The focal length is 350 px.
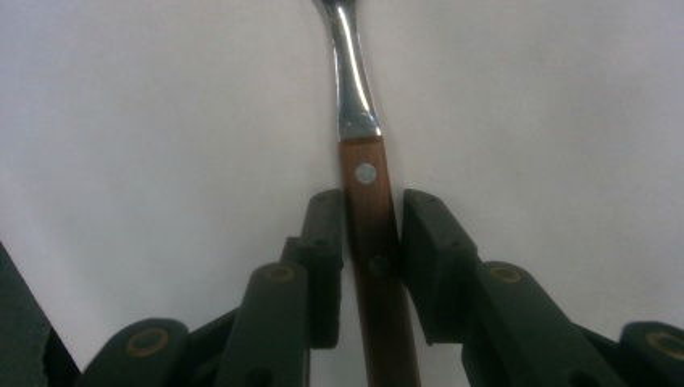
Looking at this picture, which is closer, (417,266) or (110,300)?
(417,266)

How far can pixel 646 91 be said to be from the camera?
0.357 ft

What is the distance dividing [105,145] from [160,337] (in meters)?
0.081

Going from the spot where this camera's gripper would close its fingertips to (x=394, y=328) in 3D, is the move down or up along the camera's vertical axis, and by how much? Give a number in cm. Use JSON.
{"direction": "down", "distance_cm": 2.8}

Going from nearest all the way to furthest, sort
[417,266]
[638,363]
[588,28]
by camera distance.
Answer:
[638,363] → [417,266] → [588,28]

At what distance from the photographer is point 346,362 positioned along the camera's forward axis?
0.372 feet

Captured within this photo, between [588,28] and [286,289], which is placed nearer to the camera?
[286,289]

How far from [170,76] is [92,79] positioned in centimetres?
2.5

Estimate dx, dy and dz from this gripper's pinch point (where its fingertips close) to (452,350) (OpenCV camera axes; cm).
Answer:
(2.7, 4.4, 0.1)

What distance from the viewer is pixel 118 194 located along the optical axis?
0.111 m

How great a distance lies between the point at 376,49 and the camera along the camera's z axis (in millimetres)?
109

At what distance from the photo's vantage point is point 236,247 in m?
0.112

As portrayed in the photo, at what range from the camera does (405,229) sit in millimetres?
89

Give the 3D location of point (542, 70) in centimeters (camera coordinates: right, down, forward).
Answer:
(6.3, -3.9, 10.9)

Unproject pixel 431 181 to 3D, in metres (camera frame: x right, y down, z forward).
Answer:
(0.028, -0.004, 0.111)

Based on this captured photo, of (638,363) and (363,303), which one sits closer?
(638,363)

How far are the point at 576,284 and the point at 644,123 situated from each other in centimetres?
5.5

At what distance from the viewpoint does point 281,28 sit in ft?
0.357

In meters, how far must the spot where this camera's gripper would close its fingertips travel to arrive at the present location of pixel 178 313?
0.070

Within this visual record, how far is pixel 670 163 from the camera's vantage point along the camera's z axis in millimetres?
110

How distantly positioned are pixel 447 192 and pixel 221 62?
3.23 inches

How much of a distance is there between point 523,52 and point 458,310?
84 mm

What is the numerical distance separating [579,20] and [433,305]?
0.333 feet

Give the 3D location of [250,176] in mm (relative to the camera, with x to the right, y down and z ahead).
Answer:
(-29, -5, 111)

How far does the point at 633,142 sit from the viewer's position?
0.360 ft

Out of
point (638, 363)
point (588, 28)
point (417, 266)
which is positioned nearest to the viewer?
point (638, 363)

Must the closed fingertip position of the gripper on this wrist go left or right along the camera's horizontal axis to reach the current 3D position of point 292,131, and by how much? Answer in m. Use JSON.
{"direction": "left", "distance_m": 0.024}
